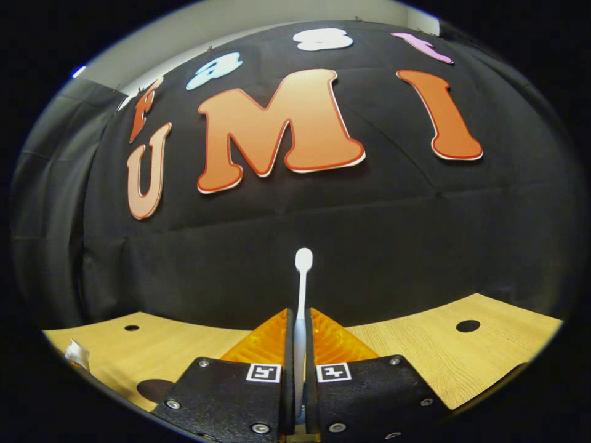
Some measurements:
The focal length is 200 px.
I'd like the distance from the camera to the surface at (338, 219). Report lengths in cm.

roughly 36.5 centimetres

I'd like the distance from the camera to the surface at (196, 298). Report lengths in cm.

roughly 45.7 centimetres

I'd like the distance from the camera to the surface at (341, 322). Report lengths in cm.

roughly 38.3 centimetres

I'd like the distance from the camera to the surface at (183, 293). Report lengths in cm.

roughly 46.9 centimetres

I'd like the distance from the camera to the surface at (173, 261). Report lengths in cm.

roughly 46.9 centimetres

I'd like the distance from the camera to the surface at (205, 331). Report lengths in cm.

roughly 39.7 centimetres

